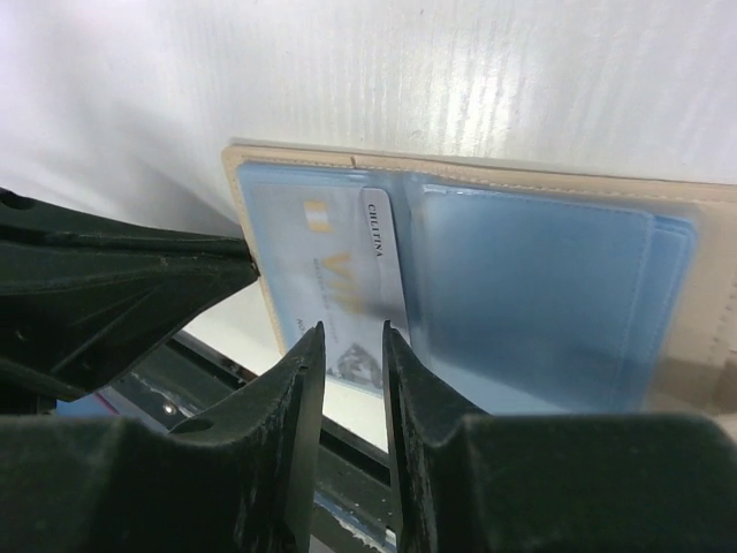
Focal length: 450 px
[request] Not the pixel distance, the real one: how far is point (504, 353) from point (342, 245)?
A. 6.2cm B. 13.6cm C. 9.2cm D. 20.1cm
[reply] A. 6.2cm
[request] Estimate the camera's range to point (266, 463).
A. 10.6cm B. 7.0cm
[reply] B. 7.0cm
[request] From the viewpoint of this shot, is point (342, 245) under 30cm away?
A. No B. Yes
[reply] B. Yes
